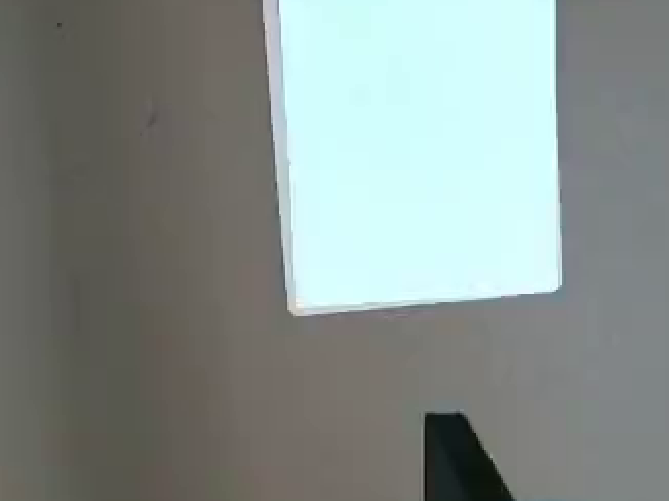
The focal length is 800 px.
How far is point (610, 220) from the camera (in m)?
0.63
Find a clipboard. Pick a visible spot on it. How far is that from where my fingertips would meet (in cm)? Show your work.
Where the fingertips would meet: at (197, 419), depth ≈ 15.6 cm
Clipboard: at (409, 13), depth ≈ 60.4 cm
Forward = object depth - fingertip depth = 60.4 - 15.6 = 44.8 cm
Right of the fingertips ≈ 13.7 cm
Down from the fingertips ≈ -15.2 cm
Straight-line distance = sqrt(forward^2 + right^2 + down^2) = sqrt(44.8^2 + 13.7^2 + (-15.2)^2) = 49.3 cm
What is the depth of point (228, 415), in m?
0.64
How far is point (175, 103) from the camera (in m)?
0.61
